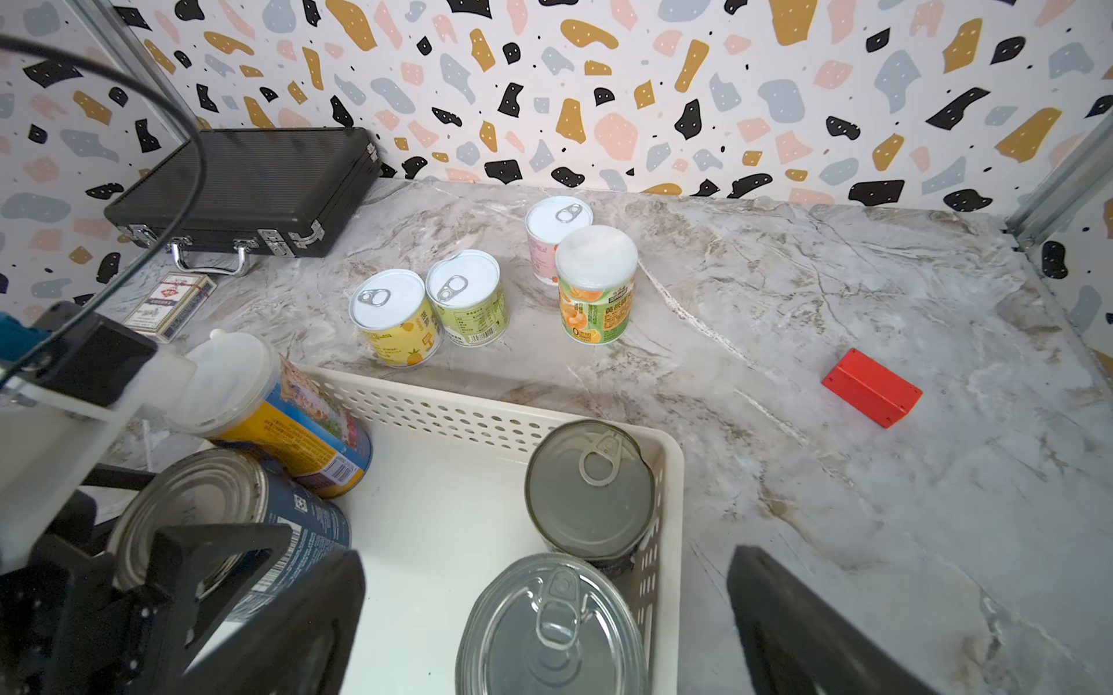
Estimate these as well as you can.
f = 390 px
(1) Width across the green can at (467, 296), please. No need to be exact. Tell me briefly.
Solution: Approximately 7 centimetres.
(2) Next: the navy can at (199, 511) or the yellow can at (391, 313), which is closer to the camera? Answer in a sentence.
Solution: The navy can is closer to the camera.
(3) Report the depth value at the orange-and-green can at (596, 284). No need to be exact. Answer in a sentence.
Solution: It's roughly 34 centimetres from the lens.
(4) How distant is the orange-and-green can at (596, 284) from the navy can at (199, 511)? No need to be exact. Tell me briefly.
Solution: Approximately 31 centimetres.
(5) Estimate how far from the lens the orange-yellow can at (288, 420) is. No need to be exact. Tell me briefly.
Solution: Roughly 26 centimetres from the viewpoint.
